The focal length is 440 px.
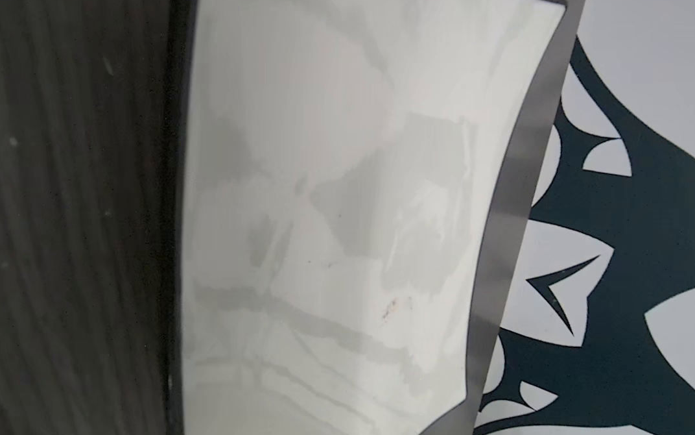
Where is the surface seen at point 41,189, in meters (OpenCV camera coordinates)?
(-0.056, -0.005, 0.070)

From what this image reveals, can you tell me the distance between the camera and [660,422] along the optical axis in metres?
0.491

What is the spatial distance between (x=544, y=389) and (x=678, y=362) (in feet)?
0.388

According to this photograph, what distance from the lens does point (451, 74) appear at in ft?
0.608

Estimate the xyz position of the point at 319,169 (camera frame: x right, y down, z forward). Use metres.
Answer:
(-0.009, -0.013, 0.128)

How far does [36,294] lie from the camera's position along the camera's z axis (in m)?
0.072

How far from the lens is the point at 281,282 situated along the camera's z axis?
13.0 cm

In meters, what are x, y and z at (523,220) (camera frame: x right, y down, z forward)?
(0.152, 0.005, 0.441)

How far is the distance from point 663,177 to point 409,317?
0.331m

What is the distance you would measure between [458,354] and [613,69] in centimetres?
27.7

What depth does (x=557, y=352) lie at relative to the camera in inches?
20.46

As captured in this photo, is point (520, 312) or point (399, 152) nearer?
point (399, 152)

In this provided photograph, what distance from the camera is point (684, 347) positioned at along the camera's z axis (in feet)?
1.528

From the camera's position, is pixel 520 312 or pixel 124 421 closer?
pixel 124 421

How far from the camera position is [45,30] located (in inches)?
2.59

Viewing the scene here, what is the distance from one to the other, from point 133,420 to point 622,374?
0.518 m

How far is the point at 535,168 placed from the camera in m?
0.420

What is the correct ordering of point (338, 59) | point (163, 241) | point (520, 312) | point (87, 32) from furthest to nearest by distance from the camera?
point (520, 312) > point (338, 59) > point (163, 241) > point (87, 32)

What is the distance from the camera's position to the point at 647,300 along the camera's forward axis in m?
0.470

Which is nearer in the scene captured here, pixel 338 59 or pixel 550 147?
pixel 338 59

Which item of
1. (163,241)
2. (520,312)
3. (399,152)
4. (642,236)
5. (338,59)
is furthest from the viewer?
(520,312)

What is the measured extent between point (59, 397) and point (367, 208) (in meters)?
0.107

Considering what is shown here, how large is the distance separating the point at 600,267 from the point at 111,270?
1.603ft
